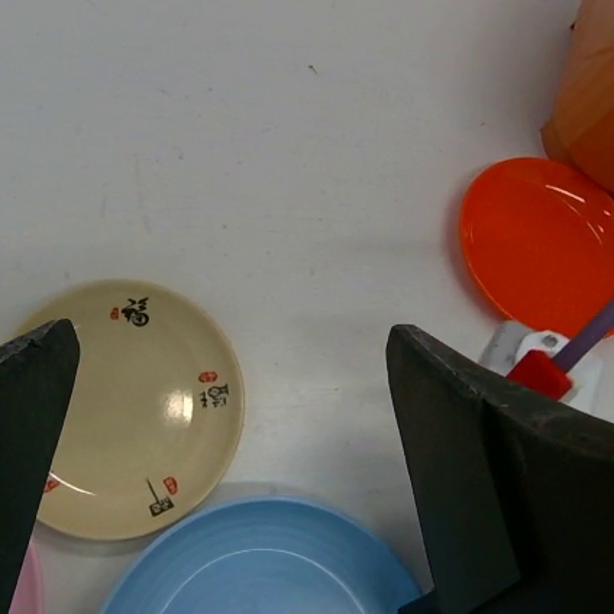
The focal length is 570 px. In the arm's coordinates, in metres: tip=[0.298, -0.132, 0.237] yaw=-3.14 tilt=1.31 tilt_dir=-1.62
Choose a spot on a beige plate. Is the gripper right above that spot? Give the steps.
Beige plate: pixel (155, 411)
Going straight down, the gripper lands at: (173, 440)
Error right in the image ≈ -0.011 m
Error up in the image ≈ 0.017 m
Image right, in the arm's axes = (cos(yaw), sin(yaw)) = (cos(-3.14), sin(-3.14)) = (-1.000, -0.002)
Image up, in the arm's axes = (-sin(yaw), cos(yaw)) = (0.002, -1.000)
Move = error right × image right + error up × image up = -0.011 × (-1.000, -0.002) + 0.017 × (0.002, -1.000) = (0.011, -0.017) m
Target = tip + move = (0.298, -0.132) + (0.011, -0.017) = (0.309, -0.149) m
Distance to move = √(0.011² + (-0.017)²) = 0.02025 m
Lined up (within 0.02 m)? 0.02025 ≥ 0.02, so no
